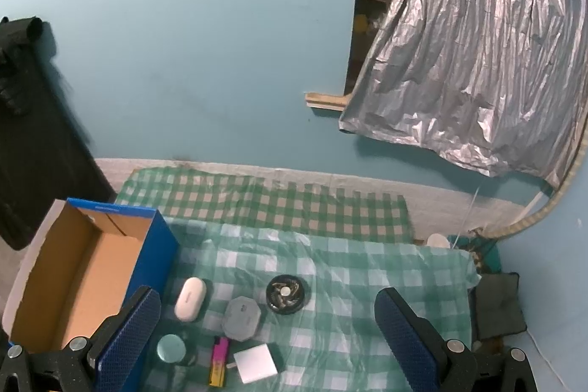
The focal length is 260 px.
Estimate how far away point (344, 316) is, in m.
0.375
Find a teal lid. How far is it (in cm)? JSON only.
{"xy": [170, 349], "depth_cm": 29.7}
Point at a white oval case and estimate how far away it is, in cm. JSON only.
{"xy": [189, 298], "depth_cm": 37.6}
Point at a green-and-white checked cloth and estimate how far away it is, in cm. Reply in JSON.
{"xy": [362, 281], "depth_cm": 40.6}
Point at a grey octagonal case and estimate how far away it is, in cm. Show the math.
Pixel: (241, 318)
Opposite edges: (224, 314), (259, 324)
Apparent span = √((259 - 224)² + (324 - 314)²) = 36 px
True span ≈ 5.4 cm
Distance from the camera = focal length × true span / apparent span = 260 × 5.4 / 36 = 39.0 cm
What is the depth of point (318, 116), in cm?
73.4
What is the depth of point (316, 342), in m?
0.355
